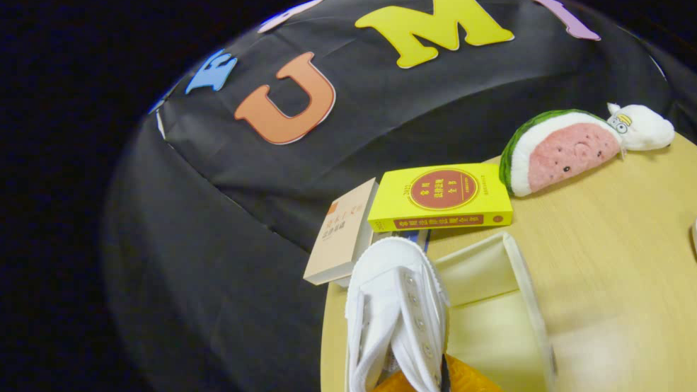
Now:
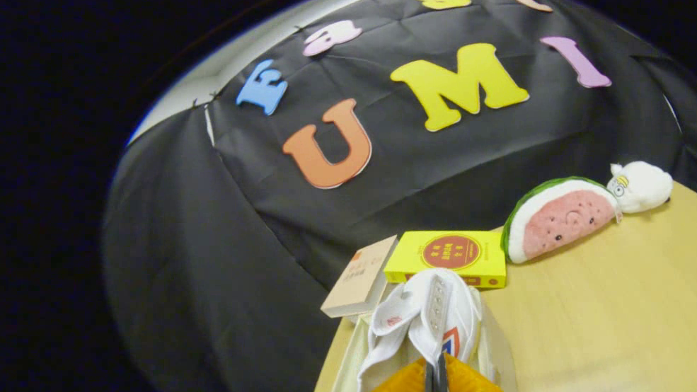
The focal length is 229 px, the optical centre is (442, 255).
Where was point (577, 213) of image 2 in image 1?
[585, 145]
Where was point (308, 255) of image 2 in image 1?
[279, 218]
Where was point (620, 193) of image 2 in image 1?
[623, 130]
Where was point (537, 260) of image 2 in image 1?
[542, 192]
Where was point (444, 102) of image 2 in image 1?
[418, 40]
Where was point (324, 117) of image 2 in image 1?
[278, 74]
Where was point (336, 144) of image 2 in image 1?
[294, 97]
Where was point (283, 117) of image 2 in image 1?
[233, 87]
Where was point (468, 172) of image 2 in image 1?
[448, 105]
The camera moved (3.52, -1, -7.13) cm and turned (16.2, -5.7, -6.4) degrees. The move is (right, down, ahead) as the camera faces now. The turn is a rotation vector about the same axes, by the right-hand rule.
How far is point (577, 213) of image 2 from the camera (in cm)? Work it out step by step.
Match in image 1: (585, 145)
Lens distortion: too large to triangulate
Depth ≈ 40.4 cm
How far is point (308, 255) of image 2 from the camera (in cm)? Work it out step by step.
Match in image 1: (279, 218)
Lens distortion: too large to triangulate
Depth ≈ 82.8 cm
